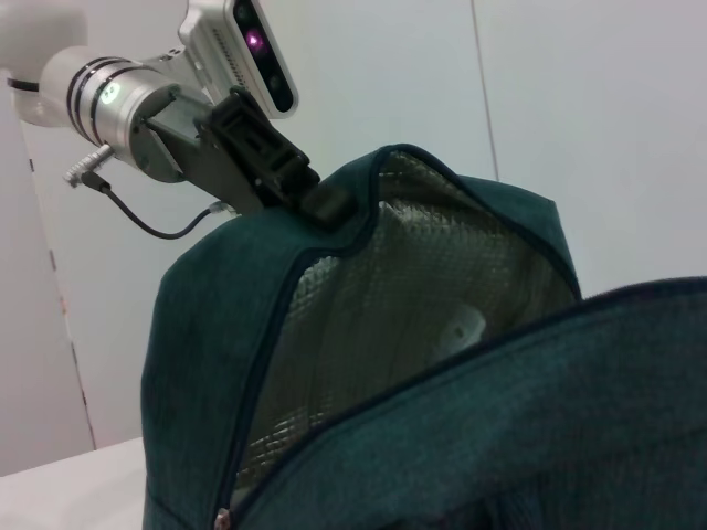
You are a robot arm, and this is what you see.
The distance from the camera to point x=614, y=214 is 0.53 metres.
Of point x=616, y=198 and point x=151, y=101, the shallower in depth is point x=151, y=101.
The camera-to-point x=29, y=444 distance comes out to 1.32 metres.
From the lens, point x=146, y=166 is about 0.37 metres away.
